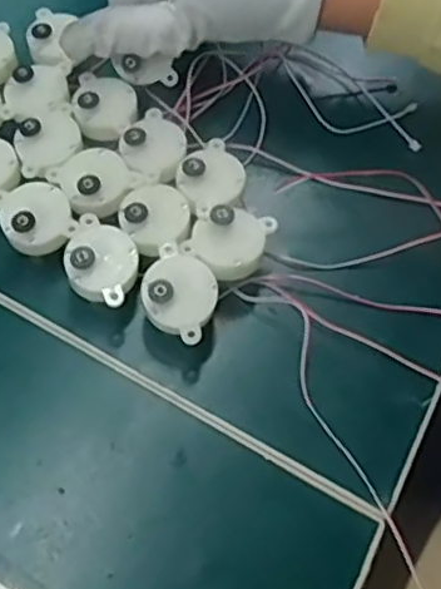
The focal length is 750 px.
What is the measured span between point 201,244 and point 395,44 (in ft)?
0.436

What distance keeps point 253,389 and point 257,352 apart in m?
0.016

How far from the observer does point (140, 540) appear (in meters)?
0.300

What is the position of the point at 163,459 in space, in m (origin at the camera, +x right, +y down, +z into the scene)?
(-0.024, 0.067, 0.314)

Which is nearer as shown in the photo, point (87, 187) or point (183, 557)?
point (183, 557)

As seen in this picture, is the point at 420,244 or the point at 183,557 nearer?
the point at 183,557

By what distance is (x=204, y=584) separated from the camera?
0.297m

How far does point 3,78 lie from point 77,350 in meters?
0.147

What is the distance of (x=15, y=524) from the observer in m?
0.295

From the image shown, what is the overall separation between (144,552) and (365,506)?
0.290ft

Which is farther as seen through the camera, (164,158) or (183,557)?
(164,158)

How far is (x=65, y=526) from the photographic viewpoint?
0.974ft

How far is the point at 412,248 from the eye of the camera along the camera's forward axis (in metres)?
0.358

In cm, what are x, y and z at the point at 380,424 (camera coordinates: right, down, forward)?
(6.6, 5.3, 32.5)

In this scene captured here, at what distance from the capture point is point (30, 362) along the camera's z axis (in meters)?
0.325

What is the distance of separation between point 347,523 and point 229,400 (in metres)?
0.065

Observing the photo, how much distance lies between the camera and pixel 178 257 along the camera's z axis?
32.1 centimetres

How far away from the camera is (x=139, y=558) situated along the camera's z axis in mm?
297

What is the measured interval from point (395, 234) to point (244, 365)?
98mm

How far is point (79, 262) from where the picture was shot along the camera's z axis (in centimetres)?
31.5

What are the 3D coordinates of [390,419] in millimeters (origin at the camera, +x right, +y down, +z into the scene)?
(70, 51, 326)
